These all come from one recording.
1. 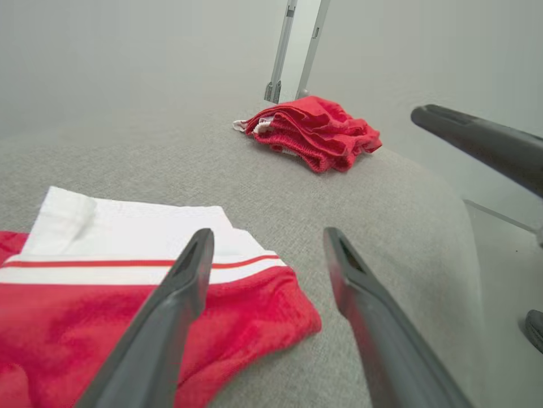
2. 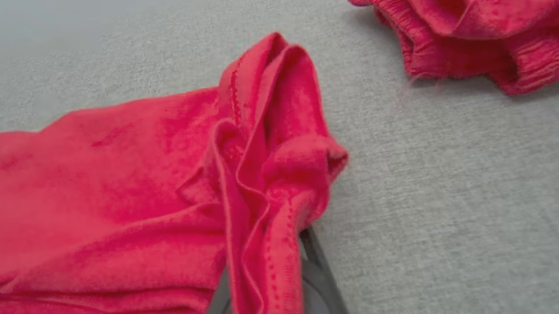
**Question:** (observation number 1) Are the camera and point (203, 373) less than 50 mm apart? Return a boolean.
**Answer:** False

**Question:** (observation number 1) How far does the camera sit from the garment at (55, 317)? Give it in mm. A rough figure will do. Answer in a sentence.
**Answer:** From where the picture was taken, the garment at (55, 317) is about 109 mm away.

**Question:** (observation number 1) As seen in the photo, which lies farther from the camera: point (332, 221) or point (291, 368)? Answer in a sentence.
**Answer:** Of point (332, 221) and point (291, 368), the one farther from the camera is point (332, 221).

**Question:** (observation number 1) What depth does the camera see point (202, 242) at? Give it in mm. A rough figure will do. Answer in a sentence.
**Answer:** The depth of point (202, 242) is 95 mm.

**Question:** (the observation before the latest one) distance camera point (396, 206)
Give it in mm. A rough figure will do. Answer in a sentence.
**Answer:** Relative to the camera, point (396, 206) sits at a depth of 330 mm.

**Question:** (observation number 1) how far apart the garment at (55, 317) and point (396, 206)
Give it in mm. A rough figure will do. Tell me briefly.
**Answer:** Straight-line distance, the garment at (55, 317) to point (396, 206): 328 mm.

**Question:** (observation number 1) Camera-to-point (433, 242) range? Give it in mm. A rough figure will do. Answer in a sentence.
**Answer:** The camera sees point (433, 242) at a depth of 292 mm.

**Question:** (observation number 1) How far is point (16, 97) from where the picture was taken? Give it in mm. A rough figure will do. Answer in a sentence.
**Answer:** Point (16, 97) lies at roughly 496 mm from the camera.

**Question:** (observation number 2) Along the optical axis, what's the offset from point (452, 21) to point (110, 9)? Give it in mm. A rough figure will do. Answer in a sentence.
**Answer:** Taking point (452, 21) as the reference, point (110, 9) is farther away by 497 mm.

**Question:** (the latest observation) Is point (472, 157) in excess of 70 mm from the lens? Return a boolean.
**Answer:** True

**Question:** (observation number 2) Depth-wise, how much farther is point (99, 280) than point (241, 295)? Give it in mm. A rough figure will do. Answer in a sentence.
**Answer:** Depth-wise, point (99, 280) exceeds point (241, 295) by 30 mm.

